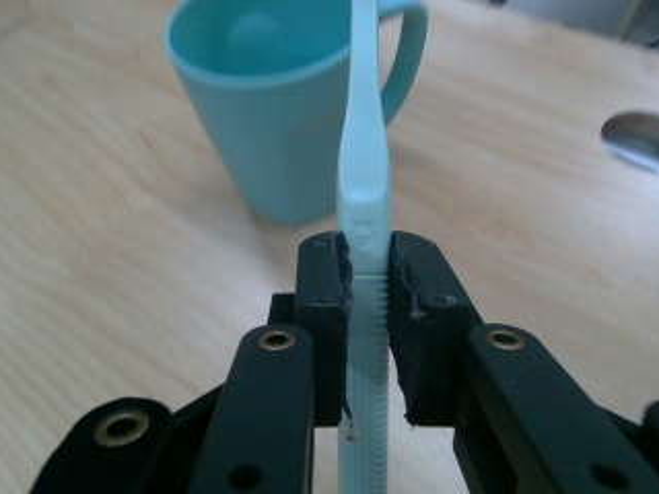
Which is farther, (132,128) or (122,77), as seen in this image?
(122,77)

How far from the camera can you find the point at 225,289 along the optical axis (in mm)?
228

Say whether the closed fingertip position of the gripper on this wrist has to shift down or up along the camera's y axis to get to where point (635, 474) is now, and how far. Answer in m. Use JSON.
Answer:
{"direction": "down", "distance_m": 0.018}

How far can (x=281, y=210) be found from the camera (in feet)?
0.76

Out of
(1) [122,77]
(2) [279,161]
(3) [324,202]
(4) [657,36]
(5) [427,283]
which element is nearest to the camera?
(5) [427,283]

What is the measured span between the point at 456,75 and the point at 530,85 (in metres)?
0.05

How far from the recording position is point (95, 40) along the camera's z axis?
1.192 feet

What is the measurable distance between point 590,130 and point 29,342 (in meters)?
0.33

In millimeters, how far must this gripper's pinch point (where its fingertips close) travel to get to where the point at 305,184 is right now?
109

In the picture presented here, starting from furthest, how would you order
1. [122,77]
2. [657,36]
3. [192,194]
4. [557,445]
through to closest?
[657,36] > [122,77] > [192,194] > [557,445]

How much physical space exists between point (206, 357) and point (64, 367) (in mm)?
69

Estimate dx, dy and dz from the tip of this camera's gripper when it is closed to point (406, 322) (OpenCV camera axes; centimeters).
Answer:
(0.5, 0.7, -3.1)

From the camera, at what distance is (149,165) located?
280mm

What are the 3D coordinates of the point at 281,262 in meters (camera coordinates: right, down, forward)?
(-0.025, 0.008, 0.233)

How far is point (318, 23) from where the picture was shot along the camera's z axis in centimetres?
21.7

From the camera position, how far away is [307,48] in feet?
0.74

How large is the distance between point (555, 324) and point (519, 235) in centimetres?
4.9

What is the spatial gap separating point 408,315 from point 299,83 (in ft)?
0.35

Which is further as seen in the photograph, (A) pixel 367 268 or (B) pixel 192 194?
(B) pixel 192 194

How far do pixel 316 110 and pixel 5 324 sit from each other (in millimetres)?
194

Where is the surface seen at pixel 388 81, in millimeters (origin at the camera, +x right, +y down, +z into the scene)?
(31, -89, 240)

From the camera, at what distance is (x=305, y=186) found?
0.21 meters

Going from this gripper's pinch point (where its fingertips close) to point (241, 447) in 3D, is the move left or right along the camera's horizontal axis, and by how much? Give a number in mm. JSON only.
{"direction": "left", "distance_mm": 19}

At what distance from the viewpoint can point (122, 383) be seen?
0.21 metres

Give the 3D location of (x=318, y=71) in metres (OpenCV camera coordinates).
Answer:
(-0.004, -0.062, 0.157)

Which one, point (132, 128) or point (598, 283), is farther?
point (132, 128)

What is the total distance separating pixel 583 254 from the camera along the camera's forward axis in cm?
22.1
